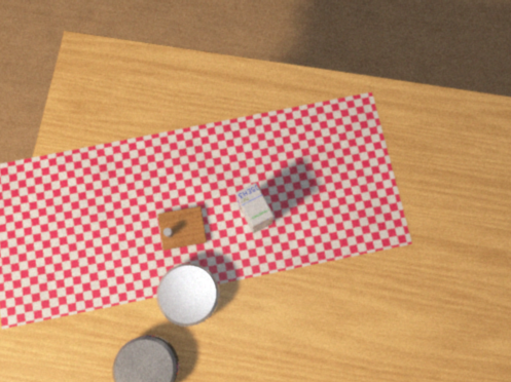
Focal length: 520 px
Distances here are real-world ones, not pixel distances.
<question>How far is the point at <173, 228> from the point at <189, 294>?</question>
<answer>0.101 m</answer>
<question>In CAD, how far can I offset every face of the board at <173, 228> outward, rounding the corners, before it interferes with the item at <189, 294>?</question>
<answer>0.027 m</answer>
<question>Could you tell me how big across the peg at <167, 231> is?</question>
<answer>0.011 m</answer>
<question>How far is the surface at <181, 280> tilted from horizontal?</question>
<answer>0°</answer>
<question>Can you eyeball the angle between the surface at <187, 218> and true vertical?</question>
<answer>90°</answer>
